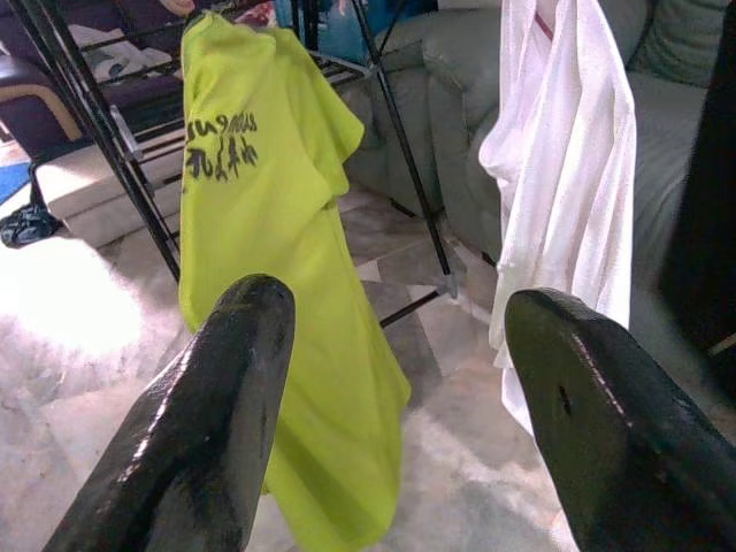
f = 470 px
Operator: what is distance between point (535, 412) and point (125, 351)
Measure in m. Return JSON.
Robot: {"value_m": 1.250}
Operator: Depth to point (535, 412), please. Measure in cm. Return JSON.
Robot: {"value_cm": 9.0}
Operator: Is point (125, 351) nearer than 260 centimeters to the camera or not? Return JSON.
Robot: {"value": true}
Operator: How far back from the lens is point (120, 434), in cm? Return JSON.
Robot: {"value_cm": 5.8}
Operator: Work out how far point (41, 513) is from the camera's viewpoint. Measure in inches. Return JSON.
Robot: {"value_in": 34.1}
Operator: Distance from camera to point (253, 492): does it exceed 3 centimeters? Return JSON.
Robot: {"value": true}
